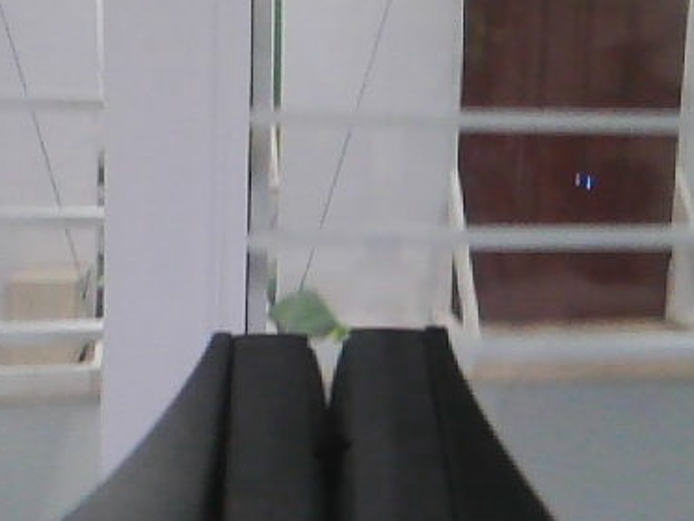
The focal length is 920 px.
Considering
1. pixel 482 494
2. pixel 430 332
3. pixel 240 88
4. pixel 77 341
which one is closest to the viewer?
pixel 482 494

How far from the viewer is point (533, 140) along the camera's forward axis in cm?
51.7

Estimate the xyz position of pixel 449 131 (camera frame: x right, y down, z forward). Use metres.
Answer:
(0.064, -0.080, 0.566)

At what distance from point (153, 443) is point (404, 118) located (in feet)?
1.571

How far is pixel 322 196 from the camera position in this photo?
0.522 m

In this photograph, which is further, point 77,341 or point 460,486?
point 77,341

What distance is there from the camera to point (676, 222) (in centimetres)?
58.9

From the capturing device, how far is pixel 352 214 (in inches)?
21.07

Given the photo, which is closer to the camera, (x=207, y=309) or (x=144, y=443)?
(x=144, y=443)

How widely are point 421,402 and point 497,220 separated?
17.27 inches

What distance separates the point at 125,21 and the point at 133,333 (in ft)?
0.550

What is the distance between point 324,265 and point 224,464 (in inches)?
17.03

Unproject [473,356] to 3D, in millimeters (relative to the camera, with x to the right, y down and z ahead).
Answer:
(77, 58, 568)

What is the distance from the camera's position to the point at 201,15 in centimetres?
47.0

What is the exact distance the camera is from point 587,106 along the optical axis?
0.555m

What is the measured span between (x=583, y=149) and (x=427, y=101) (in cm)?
10.6

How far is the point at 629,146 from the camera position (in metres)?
0.517

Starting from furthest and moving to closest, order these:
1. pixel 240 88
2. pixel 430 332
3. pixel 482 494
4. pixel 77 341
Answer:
pixel 77 341 > pixel 240 88 > pixel 430 332 > pixel 482 494

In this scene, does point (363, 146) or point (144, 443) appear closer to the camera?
point (144, 443)

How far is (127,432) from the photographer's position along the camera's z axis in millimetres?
512

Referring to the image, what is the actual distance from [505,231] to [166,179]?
19.7cm

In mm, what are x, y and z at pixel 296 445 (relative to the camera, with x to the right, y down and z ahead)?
(-5, 19, 97)

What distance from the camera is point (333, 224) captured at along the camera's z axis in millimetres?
532
